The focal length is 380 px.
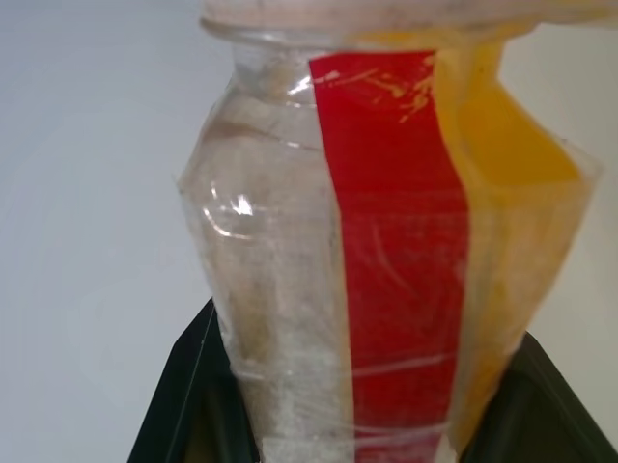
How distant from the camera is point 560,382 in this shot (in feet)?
0.214

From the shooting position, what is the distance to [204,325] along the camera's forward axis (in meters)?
0.069

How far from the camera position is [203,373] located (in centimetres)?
6.2

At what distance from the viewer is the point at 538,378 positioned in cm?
6.5

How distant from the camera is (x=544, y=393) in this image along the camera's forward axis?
63 millimetres

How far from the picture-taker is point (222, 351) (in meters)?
0.065

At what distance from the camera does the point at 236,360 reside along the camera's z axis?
0.065 metres

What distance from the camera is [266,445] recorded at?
0.067 meters

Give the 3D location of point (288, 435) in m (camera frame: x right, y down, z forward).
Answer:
(-0.004, 0.035, 0.066)

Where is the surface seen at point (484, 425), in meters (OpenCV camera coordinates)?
(0.032, 0.035, 0.068)

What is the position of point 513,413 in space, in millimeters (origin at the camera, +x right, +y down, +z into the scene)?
(36, 32, 66)

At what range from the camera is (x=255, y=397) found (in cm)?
6.5
